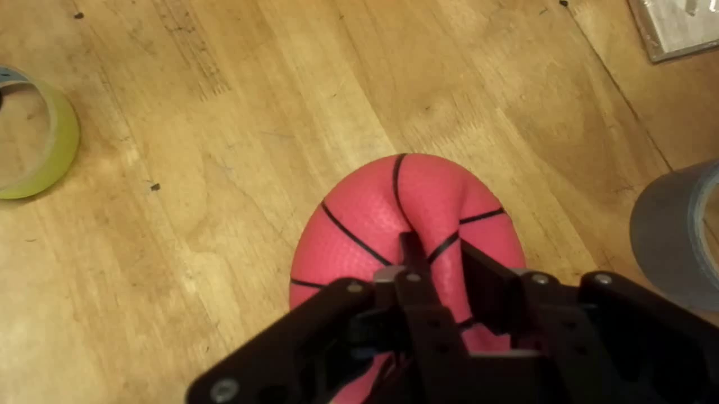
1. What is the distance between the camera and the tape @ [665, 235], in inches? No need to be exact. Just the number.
9
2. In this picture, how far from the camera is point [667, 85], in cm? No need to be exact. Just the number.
27
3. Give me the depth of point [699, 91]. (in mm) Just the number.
273
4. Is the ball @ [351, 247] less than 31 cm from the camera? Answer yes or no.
yes
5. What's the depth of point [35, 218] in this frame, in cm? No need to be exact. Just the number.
27
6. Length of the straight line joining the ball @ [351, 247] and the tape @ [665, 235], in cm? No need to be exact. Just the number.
18
